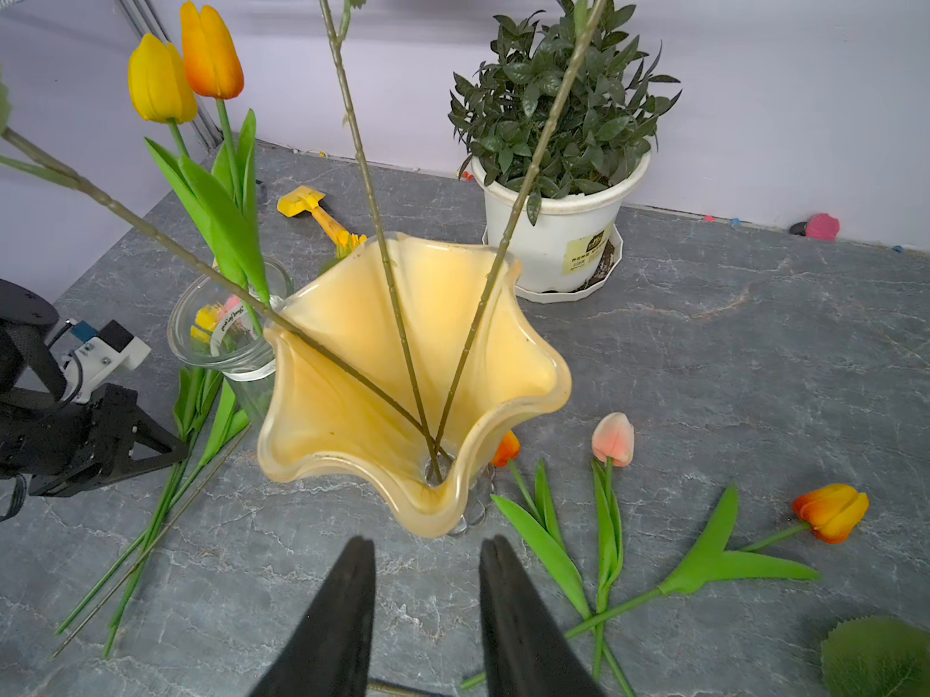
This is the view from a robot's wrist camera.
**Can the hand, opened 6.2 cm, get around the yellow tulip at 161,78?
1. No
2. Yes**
2

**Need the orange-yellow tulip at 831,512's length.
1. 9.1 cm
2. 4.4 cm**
2

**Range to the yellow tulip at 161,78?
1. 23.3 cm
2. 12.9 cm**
1

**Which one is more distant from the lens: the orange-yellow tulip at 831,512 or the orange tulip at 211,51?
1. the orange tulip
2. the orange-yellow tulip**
2

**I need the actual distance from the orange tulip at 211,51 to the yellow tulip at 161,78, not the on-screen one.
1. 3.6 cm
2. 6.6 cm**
1

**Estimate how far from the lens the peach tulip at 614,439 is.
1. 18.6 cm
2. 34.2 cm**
2

